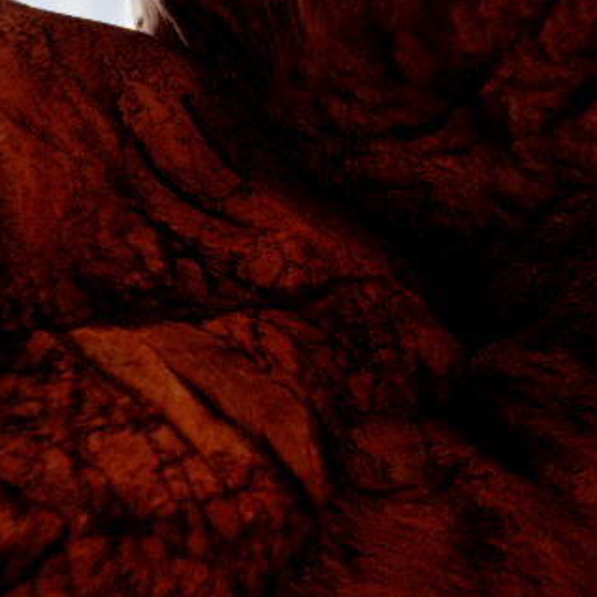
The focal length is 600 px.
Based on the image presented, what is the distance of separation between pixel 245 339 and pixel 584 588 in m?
4.05

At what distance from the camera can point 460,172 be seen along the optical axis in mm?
9692

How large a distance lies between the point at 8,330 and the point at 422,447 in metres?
4.41

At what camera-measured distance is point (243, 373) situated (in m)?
6.54

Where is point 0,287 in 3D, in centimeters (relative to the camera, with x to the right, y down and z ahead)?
(-308, -14, 644)

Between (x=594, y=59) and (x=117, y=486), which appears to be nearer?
(x=117, y=486)

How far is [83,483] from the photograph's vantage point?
5.08 metres

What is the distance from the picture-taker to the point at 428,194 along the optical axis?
420 inches

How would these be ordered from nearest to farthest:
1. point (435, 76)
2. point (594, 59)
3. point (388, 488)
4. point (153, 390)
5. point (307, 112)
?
point (153, 390) < point (388, 488) < point (594, 59) < point (435, 76) < point (307, 112)

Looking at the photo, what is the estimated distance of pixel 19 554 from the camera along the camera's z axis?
4535 millimetres

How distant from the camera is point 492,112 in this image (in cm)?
858

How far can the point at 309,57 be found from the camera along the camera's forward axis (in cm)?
1010

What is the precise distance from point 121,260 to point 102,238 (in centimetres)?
48

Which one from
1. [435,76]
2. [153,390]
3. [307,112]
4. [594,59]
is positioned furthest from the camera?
[307,112]

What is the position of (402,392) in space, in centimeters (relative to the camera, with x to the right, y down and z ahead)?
(142, 125, 821)

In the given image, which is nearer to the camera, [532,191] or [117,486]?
[117,486]

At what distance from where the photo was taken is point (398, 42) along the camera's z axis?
876cm

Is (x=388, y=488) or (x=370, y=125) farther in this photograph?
(x=370, y=125)

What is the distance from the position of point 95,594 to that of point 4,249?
3.97 meters

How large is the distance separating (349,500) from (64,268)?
400 cm

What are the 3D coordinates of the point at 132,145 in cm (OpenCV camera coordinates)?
(-249, -233, 911)

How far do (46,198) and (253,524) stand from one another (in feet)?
15.3

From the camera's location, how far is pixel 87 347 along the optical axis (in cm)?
603
